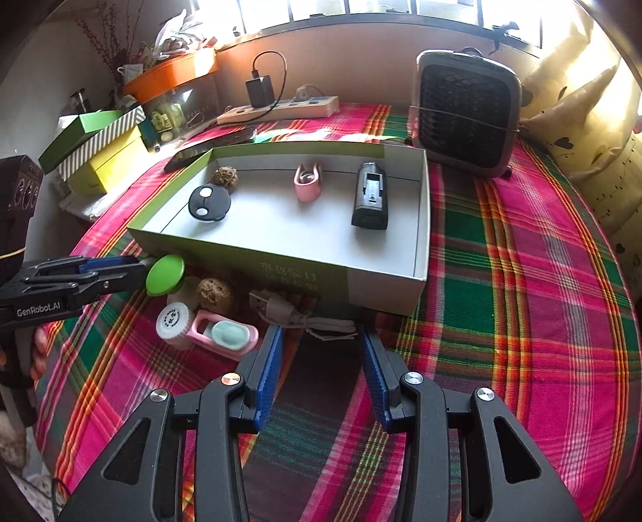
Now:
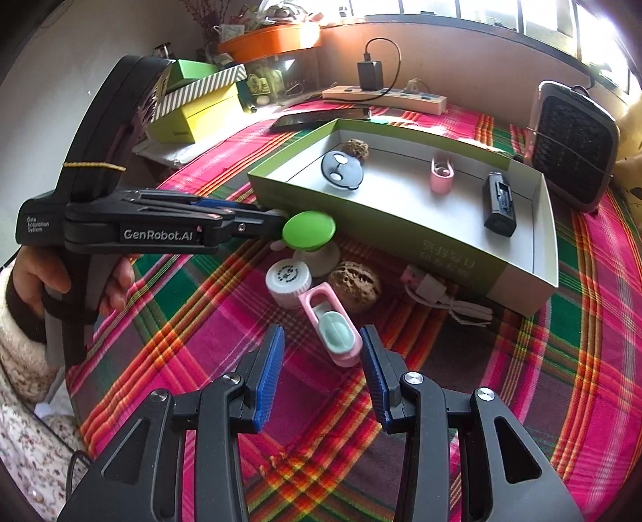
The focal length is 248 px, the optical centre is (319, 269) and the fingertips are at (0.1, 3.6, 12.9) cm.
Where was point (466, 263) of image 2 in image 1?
[308, 276]
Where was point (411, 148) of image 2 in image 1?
[282, 161]
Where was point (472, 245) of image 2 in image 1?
[306, 258]
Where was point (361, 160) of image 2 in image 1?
[230, 187]
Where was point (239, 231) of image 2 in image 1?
[105, 289]
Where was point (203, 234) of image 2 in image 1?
[67, 301]
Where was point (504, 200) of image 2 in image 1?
[372, 191]
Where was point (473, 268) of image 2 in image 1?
[317, 280]
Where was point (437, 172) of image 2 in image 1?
[300, 181]
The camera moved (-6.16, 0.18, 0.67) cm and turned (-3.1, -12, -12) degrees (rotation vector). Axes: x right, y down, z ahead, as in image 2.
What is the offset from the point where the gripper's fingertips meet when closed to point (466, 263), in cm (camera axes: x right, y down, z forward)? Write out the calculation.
Match in image 1: (308, 276)
Lens distortion: too large to triangulate
Estimated depth: about 12.2 cm
Right of the camera: about 8.3 cm
Down from the camera: about -0.4 cm
Offset = (right, down, depth) - fingertips = (8.3, -0.4, 12.2) - (0.1, 3.6, 12.9) = (8.2, -4.0, -0.7) cm
Would the fingertips close on that exact spot? no
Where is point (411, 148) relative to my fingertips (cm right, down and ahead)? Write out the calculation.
Match in image 1: (282, 161)
Lens distortion: too large to triangulate
Estimated depth: about 23.1 cm
Right of the camera: about 9.9 cm
Down from the camera: about -13.0 cm
Offset = (right, down, depth) - fingertips = (9.9, -13.0, 23.1) - (0.1, 3.6, 12.9) = (9.8, -16.6, 10.2) cm
Would the fingertips close on that exact spot? no
